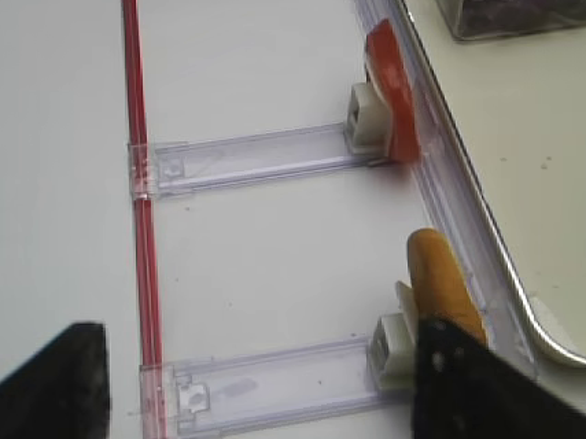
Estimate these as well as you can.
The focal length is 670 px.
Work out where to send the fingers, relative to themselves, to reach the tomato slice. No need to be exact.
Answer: Right by 7 cm, then up by 2 cm, then forward by 27 cm
